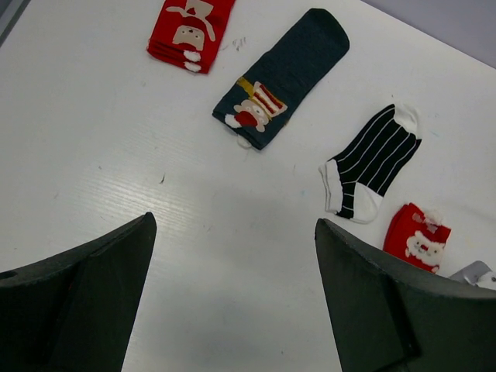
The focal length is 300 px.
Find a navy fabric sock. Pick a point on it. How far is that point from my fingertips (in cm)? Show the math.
Where the fingertips would meet: pixel (234, 224), depth ≈ 14.9 cm
Navy fabric sock: pixel (260, 104), depth ≈ 39.1 cm
Ahead = object depth - fingertip depth = 39.1 - 14.9 = 24.2 cm
Right of the fingertips ≈ 2.4 cm
Down from the fingertips ≈ -12.6 cm
Distance = sqrt(ahead^2 + right^2 + down^2) = sqrt(24.2^2 + 2.4^2 + (-12.6)^2) = 27.4 cm
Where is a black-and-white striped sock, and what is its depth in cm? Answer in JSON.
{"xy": [359, 174], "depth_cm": 40.6}
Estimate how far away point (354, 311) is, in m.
0.096
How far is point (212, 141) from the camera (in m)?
0.377
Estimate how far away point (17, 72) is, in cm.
33.9
